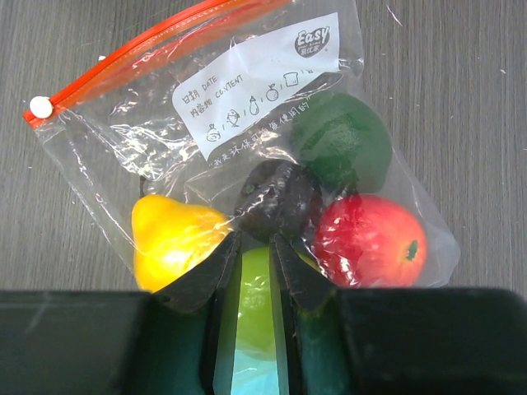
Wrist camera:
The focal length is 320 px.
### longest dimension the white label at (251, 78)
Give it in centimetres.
My estimate is 13.0 centimetres.

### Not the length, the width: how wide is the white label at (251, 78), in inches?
Probably around 1.9 inches.

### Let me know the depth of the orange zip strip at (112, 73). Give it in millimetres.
I'd say 219 millimetres.

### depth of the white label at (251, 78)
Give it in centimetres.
Maybe 22.8 centimetres.

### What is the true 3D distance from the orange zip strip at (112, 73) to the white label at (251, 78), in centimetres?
~9.5 centimetres

